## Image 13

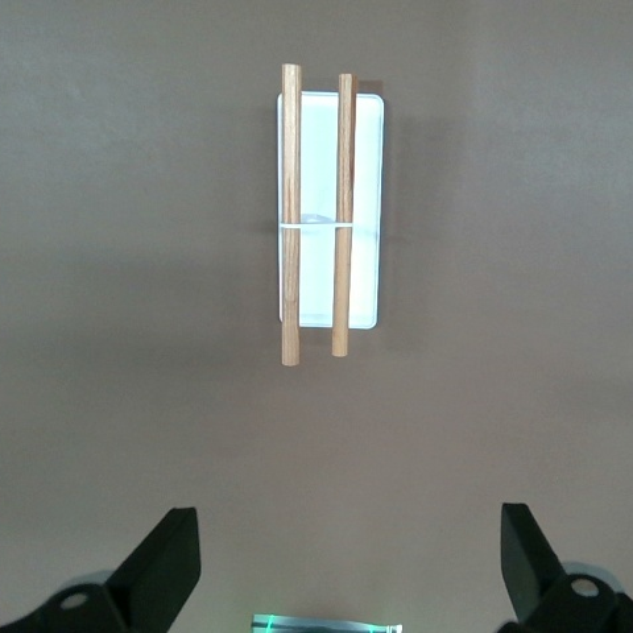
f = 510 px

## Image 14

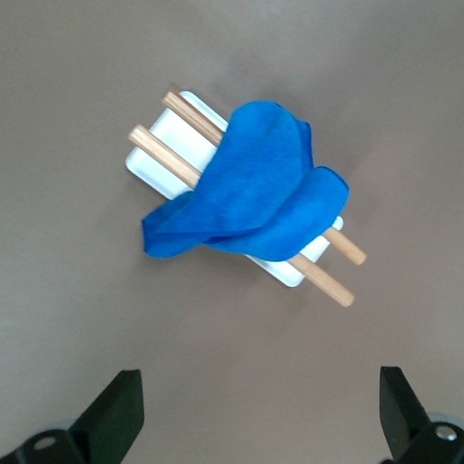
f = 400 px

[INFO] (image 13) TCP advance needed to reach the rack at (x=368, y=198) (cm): 37.6
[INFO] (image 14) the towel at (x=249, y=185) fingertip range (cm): 18.1
